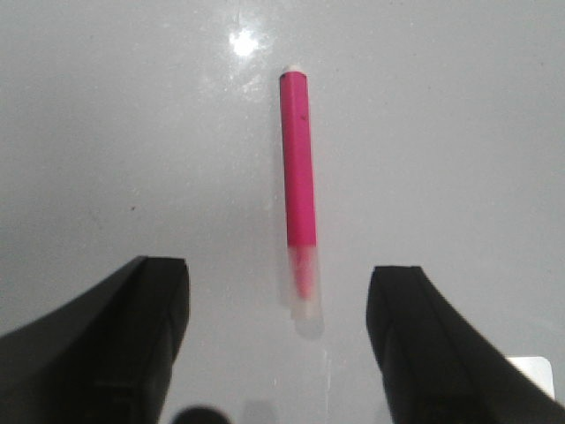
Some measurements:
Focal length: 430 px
**Looking at this photo, is the spot at pixel 297,43 farther from the camera than the spot at pixel 103,349?
(A) Yes
(B) No**
A

**Give me the depth of the spot at pixel 140,116.
(A) 5 inches
(B) 7 inches
(C) 10 inches
(D) 14 inches**
C

**Compute the depth of the spot at pixel 521,342 in camera coordinates.
(A) 9 inches
(B) 12 inches
(C) 6 inches
(D) 4 inches**
A

**The spot at pixel 208,393 is how far from the spot at pixel 297,43?
(A) 8 inches
(B) 13 inches**
A

**Tell me the distance from the camera to the spot at pixel 26,207.
(A) 17 inches
(B) 30 inches
(C) 10 inches
(D) 5 inches**
C

**What distance separates the spot at pixel 208,393 from the camera?
(A) 2 inches
(B) 1 inch
(C) 4 inches
(D) 9 inches**
D

**Under 4.1 inches from the camera, the spot at pixel 211,226?
(A) Yes
(B) No**
B

